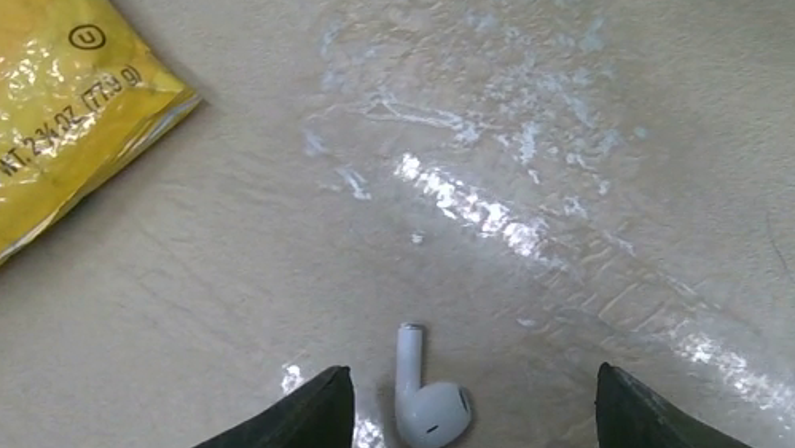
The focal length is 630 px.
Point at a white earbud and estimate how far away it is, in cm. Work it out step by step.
Position in the image: (432, 413)
Endpoints: (395, 387), (461, 387)
Apparent span = 461 - 395 = 66 px
Real span ≈ 1.7 cm
Distance from the camera = focal length * real span / apparent span = 630 * 1.7 / 66 = 16.2 cm
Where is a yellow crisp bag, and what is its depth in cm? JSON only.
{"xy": [64, 96], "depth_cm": 16.4}
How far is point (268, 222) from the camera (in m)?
0.173
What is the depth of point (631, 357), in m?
0.152
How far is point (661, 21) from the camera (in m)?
0.155
